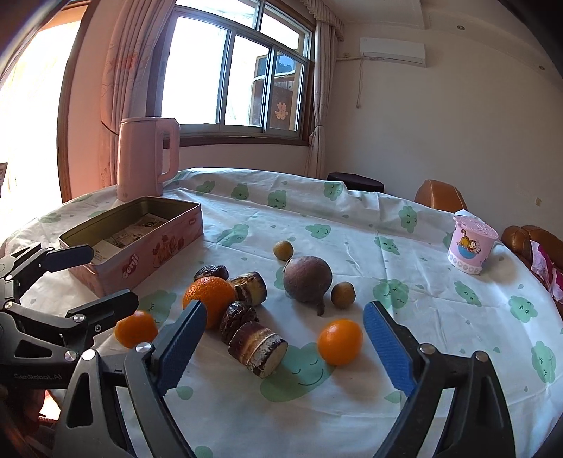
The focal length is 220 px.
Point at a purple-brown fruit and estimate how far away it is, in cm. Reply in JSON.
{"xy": [308, 277], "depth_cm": 19.5}
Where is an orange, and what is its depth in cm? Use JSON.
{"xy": [339, 342], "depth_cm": 14.0}
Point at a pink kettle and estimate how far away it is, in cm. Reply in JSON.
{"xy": [141, 177], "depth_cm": 43.3}
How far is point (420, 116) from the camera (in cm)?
170.9
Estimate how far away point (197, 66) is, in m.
1.042
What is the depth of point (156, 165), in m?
0.452
